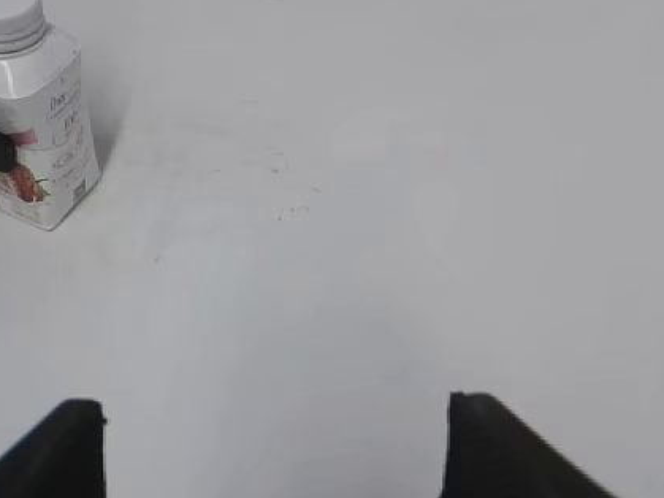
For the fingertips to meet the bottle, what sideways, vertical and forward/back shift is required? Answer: 4.9 inches to the left / 0.6 inches up / 11.4 inches forward
